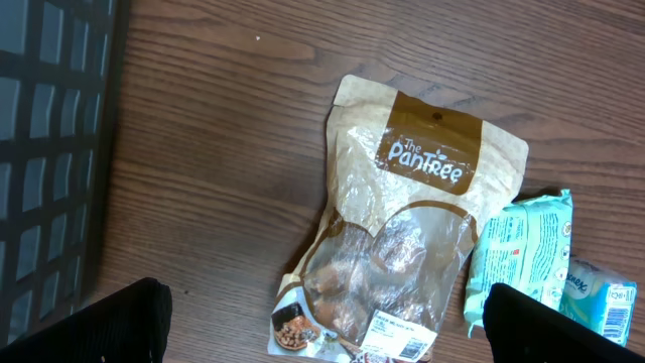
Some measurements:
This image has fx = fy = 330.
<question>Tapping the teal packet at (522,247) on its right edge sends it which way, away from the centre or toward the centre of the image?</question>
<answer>toward the centre</answer>
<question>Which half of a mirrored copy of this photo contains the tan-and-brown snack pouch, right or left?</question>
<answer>left</answer>
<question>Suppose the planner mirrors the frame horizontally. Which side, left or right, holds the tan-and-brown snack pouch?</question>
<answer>left</answer>
